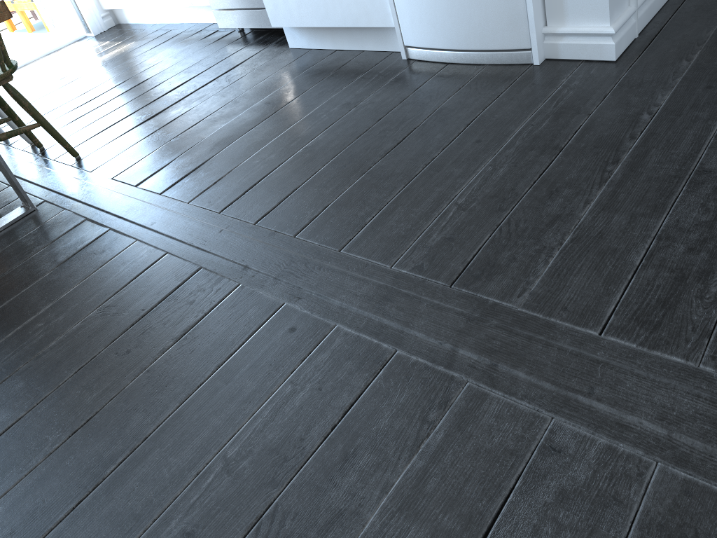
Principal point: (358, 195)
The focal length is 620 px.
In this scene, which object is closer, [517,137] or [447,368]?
[447,368]

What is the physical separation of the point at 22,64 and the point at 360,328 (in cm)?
415

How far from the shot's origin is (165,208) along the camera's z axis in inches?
82.0

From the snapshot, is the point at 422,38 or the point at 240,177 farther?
the point at 422,38

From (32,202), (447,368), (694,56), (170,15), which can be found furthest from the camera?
(170,15)

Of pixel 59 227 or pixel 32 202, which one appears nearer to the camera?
pixel 59 227

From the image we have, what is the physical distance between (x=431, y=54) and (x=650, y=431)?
1.80 metres

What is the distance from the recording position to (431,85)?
7.69 ft

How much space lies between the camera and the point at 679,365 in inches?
42.8

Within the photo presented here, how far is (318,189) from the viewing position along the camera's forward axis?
6.31 feet

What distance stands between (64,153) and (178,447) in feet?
6.40

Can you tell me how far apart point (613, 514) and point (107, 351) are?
3.89ft

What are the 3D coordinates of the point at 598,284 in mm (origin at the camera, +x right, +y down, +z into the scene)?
(505, 186, 1298)

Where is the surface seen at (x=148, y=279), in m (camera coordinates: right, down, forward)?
(-0.60, 0.24, 1.76)

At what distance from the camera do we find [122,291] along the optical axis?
1.74 m

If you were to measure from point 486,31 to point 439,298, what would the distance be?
126 centimetres

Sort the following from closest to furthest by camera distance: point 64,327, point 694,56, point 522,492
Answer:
point 522,492
point 64,327
point 694,56

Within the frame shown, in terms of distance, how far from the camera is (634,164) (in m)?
1.60

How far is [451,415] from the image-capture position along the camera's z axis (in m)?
1.13

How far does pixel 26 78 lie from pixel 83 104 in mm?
1140

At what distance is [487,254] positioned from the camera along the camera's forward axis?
1.46 metres

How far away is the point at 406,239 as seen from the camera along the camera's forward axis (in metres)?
1.60

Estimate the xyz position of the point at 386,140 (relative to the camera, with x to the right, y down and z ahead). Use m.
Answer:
(0.09, -0.18, 2.07)
